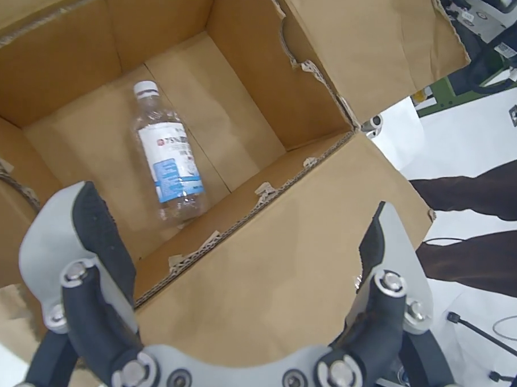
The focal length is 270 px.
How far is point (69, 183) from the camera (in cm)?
34.2
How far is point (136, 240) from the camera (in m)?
0.36
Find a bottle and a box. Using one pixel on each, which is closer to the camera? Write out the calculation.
Bottle: pixel (160, 129), depth ≈ 32.2 cm
Box: pixel (31, 6), depth ≈ 19.5 cm
Comparison: 19.5 < 32.2
Closer to the camera: box
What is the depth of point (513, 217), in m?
0.72
